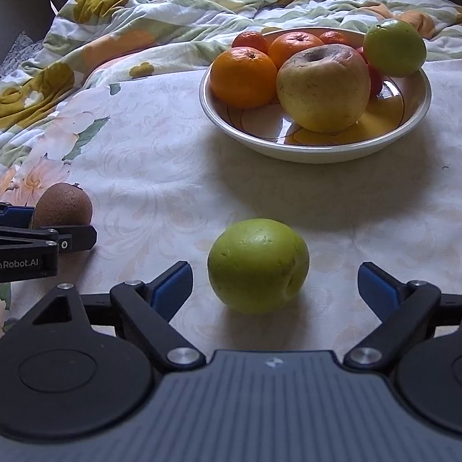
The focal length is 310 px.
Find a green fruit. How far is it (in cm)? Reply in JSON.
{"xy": [258, 265], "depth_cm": 12.1}
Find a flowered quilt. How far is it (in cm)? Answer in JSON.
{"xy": [123, 33], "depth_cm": 72.9}
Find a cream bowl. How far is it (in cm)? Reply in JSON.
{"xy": [310, 149], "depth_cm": 19.0}
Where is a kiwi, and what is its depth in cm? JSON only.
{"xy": [65, 205], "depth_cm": 18.5}
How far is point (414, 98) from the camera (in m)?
0.231
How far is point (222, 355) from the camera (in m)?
0.057
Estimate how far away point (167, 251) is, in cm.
19.4
